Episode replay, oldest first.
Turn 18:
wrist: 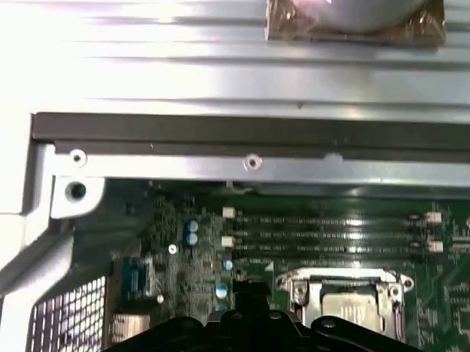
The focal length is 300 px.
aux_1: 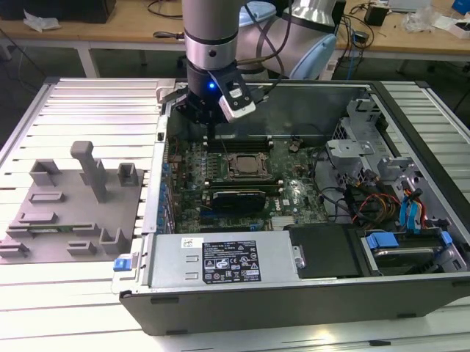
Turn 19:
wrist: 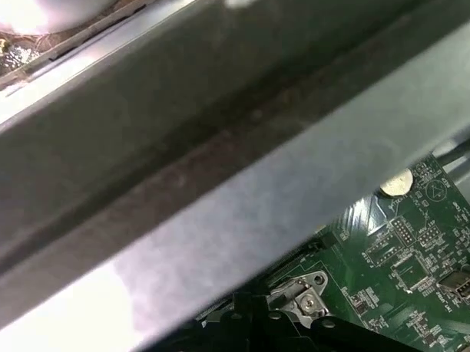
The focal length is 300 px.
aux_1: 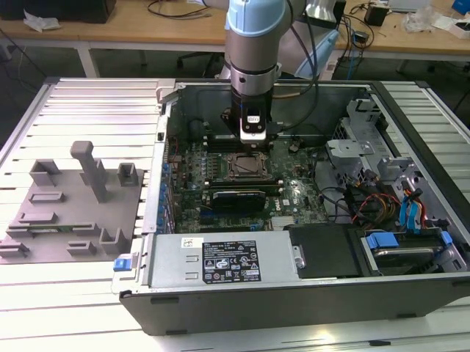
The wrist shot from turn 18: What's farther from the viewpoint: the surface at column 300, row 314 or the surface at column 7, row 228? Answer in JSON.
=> {"result": "surface at column 300, row 314"}
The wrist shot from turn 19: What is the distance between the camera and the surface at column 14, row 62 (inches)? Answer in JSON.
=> {"result_in": 7.7}
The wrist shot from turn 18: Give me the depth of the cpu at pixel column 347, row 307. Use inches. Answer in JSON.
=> {"result_in": 8.6}
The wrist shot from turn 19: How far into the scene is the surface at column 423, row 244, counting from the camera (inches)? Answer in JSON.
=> {"result_in": 6.8}
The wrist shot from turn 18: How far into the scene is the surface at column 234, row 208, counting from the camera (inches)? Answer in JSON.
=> {"result_in": 8.6}
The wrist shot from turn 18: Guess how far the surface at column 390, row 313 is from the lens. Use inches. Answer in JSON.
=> {"result_in": 8.6}
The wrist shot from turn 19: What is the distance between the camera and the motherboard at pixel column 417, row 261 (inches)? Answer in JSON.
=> {"result_in": 6.7}
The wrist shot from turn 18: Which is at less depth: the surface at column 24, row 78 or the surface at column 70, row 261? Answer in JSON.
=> {"result": "surface at column 70, row 261"}
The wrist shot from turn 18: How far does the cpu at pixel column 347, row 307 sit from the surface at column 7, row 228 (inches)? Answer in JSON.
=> {"result_in": 8.4}
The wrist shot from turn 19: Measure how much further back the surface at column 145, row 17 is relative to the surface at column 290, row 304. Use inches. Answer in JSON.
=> {"result_in": 1.9}
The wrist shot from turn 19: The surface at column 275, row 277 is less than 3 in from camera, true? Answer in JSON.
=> {"result": false}
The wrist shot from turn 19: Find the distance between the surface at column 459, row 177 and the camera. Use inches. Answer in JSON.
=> {"result_in": 7.5}
